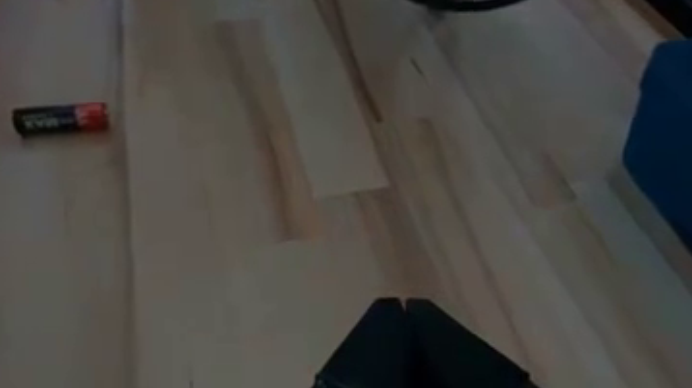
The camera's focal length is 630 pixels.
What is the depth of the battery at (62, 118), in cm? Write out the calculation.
Actual size: about 4.9 cm
Opposite edges: (14, 122), (107, 115)
Size in the image = sqrt((107 - 14)^2 + (122 - 115)^2) = 93 px
Depth = focal length * actual size / size in the image = 630 * 4.9 / 93 = 33.2 cm
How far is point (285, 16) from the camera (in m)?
0.446
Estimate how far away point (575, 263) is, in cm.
30.7
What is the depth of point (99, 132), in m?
0.358
